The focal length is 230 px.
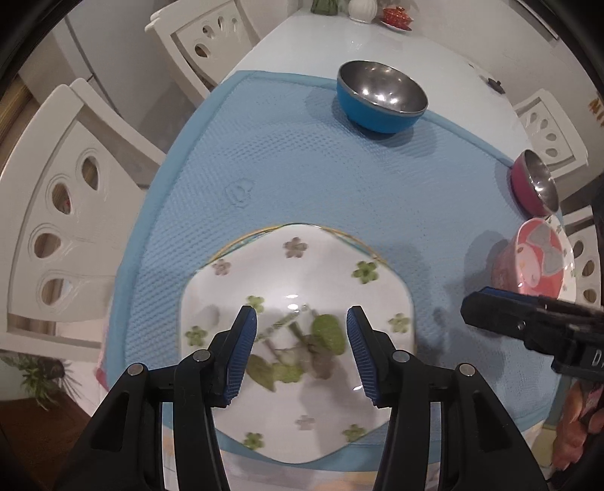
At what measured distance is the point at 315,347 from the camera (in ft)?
0.53

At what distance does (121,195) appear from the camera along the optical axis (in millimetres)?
244

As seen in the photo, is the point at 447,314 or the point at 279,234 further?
the point at 447,314

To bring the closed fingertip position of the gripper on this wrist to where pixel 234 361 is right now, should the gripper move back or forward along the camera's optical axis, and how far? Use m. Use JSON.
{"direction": "back", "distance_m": 0.048}

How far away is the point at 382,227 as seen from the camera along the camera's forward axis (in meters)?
0.21

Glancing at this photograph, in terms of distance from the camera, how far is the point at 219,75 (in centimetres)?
33.5

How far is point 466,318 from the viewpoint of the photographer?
100 millimetres

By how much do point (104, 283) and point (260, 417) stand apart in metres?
0.25

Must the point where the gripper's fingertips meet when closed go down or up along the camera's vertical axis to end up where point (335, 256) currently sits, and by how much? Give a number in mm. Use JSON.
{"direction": "up", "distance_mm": 32}

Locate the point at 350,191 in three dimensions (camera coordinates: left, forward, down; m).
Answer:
(-0.051, 0.223, -0.062)

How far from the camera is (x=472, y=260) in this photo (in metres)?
0.21

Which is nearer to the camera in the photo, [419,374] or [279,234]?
[419,374]

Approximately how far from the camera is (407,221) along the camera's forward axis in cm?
21.7

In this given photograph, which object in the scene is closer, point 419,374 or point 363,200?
point 419,374

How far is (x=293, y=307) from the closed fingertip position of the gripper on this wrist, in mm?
35

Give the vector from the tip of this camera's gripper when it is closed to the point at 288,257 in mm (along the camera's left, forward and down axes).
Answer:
(7, 32, -32)

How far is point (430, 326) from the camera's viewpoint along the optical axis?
18.8 centimetres

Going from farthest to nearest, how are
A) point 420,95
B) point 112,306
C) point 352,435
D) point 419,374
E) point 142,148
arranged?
point 142,148 → point 420,95 → point 112,306 → point 352,435 → point 419,374

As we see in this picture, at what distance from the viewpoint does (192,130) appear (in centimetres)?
23.6

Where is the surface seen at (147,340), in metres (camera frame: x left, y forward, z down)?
(0.141, 0.171, 0.082)

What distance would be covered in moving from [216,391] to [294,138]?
248mm

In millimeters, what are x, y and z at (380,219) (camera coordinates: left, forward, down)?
(-80, 216, -33)

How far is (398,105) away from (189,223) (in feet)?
0.94

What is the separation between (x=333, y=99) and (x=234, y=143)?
0.494ft

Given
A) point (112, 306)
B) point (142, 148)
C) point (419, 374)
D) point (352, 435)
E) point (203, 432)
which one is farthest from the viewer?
point (142, 148)

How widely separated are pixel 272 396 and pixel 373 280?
4.56 inches

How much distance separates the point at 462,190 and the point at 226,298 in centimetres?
29.9
